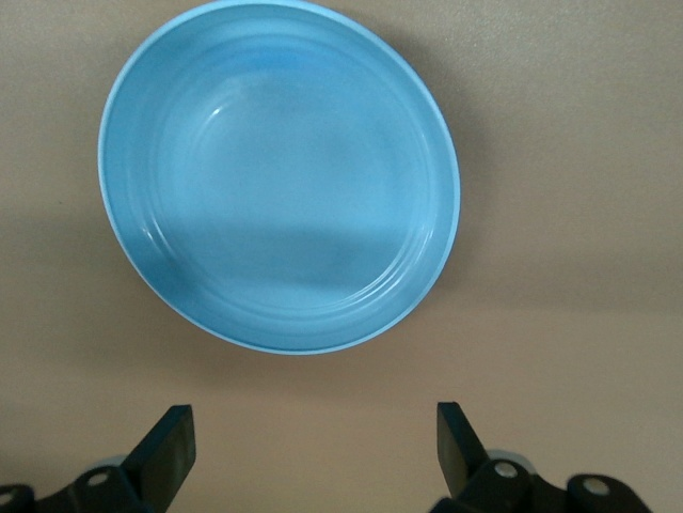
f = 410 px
The in-plane displacement between the gripper axis and the blue plate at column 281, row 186 amounts to 2.5 centimeters left and 9.2 centimeters up.
The along-axis distance from the fingertips to the blue plate works out to 8.6 centimeters.
